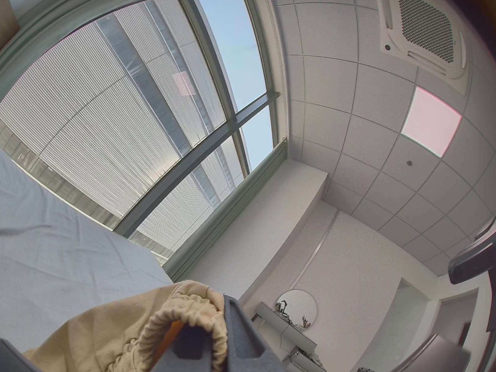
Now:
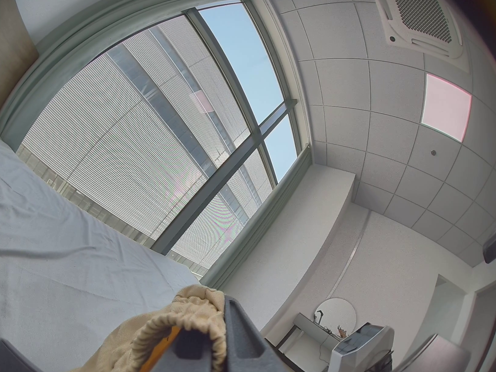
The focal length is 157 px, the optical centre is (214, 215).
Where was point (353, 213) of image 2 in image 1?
[321, 210]
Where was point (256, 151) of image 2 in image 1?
[230, 138]
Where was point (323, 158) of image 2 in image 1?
[298, 154]
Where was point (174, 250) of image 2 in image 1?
[140, 231]
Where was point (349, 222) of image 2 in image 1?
[317, 218]
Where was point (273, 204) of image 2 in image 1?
[244, 192]
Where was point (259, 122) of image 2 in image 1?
[237, 111]
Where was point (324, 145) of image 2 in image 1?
[301, 141]
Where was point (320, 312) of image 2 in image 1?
[284, 302]
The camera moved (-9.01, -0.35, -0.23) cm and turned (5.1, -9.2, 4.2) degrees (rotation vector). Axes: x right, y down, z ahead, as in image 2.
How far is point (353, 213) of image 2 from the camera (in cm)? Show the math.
Match in image 1: (321, 210)
Lens distortion: too large to triangulate
Depth: about 227.1 cm
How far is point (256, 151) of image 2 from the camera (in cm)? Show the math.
Match in image 1: (230, 138)
Lens distortion: too large to triangulate
Depth: about 174.4 cm
